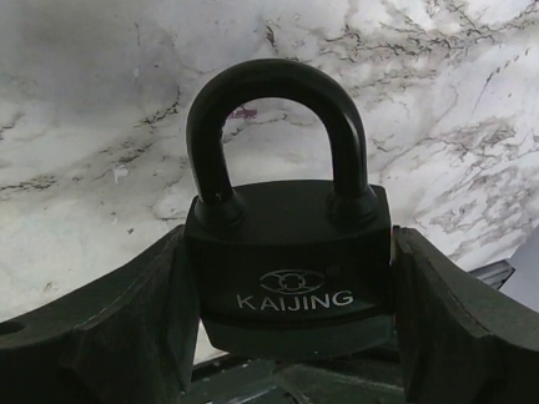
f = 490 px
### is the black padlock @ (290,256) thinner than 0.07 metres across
Yes

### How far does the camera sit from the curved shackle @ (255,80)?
~0.100 metres

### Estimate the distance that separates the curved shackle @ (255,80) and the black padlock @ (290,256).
~0.043 metres

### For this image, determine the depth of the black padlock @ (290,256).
~0.118 metres

